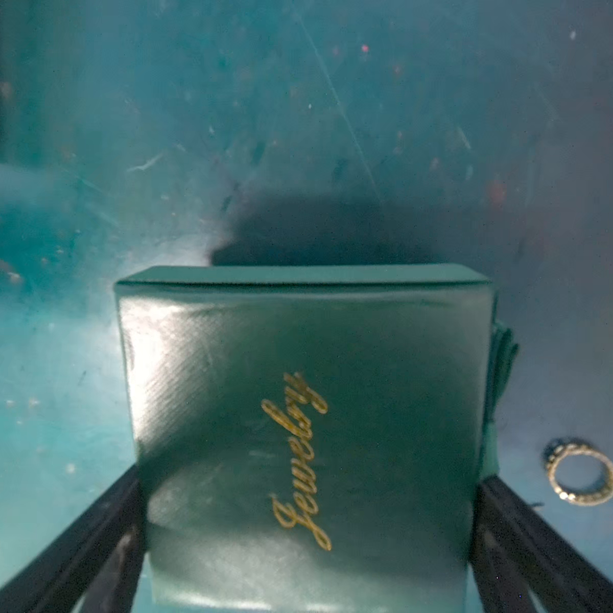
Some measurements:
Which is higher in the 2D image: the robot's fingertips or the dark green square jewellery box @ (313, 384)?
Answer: the dark green square jewellery box @ (313, 384)
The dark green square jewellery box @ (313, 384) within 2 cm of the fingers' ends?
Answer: no
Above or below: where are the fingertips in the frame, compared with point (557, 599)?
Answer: above
